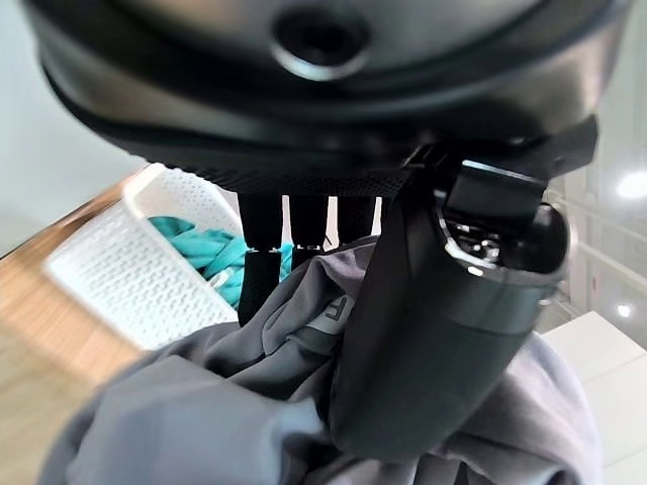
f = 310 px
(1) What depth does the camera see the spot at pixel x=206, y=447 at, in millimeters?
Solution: 74 mm
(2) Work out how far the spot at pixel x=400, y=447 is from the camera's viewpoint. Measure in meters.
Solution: 0.072 m
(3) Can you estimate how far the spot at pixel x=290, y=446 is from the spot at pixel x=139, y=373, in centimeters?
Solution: 5.4 cm
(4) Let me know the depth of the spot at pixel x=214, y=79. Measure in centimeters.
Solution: 4.7 cm
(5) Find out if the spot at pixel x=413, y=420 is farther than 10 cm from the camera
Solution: No
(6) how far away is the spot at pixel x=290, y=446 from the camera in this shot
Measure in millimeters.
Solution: 75 mm
